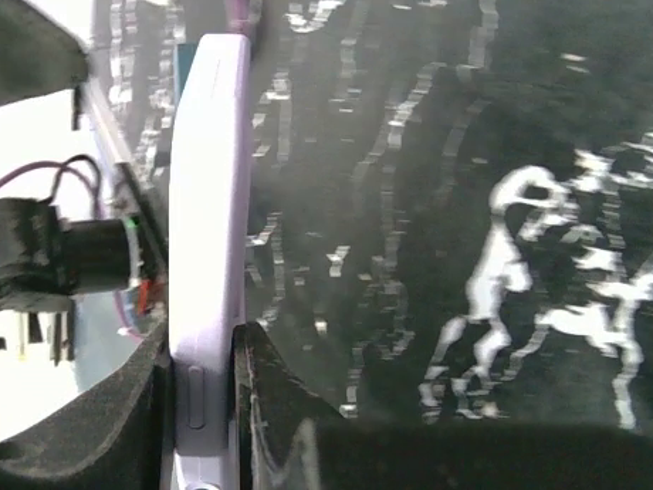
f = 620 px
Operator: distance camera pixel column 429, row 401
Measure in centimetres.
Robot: roughly 21.9 centimetres
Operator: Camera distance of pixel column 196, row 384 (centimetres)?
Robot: roughly 11.4 centimetres
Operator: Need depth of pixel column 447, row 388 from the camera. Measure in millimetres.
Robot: roughly 211 millimetres
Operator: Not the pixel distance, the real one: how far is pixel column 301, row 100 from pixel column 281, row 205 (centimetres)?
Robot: roughly 5.3 centimetres
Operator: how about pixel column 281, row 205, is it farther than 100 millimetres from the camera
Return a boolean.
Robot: true
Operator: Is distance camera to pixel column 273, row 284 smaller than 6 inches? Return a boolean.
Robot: false
